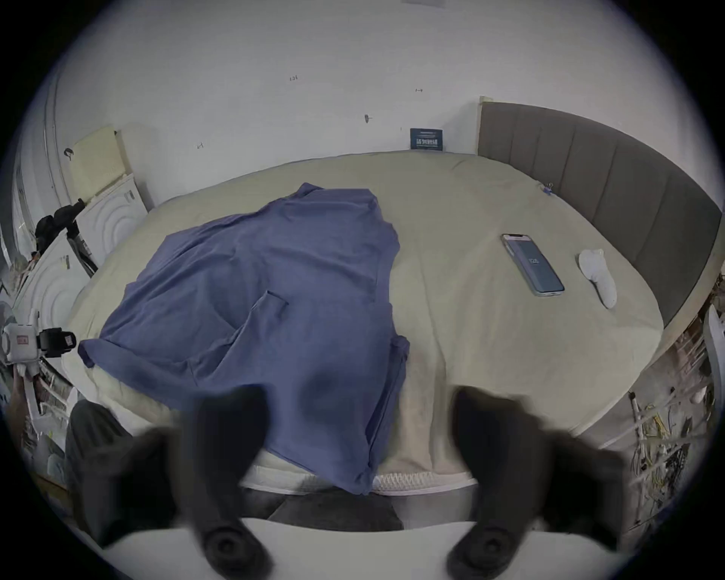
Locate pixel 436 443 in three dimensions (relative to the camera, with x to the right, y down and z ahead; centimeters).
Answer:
(6.4, 13.4, 15.0)

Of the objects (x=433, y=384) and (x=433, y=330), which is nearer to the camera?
(x=433, y=384)

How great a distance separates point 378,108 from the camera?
818 millimetres

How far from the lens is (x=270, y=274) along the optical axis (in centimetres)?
30.1

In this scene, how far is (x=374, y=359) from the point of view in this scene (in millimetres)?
202

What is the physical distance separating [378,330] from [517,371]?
0.16 meters

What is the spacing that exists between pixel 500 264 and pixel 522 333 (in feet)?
0.41

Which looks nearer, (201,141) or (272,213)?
(272,213)

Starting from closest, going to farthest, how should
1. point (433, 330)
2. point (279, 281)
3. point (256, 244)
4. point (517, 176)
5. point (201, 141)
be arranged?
point (433, 330) < point (279, 281) < point (256, 244) < point (517, 176) < point (201, 141)

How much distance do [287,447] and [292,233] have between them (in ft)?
1.09

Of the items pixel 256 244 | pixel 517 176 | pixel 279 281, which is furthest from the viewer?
pixel 517 176

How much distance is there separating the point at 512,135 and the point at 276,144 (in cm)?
111.6

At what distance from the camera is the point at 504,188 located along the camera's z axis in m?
0.47

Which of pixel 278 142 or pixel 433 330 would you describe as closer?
pixel 433 330

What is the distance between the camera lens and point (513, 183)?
19.24 inches

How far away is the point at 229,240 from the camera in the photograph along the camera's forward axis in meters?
0.38

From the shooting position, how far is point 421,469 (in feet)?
0.44

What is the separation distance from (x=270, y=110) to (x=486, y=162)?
1058mm

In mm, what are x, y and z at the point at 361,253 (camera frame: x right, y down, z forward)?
(-2, -56, 318)

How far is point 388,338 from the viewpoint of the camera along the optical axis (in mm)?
220

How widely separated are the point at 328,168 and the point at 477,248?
25.61 inches

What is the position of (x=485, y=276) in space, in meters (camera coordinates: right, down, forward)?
(0.176, -0.020, 0.276)

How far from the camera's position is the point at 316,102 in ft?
2.56
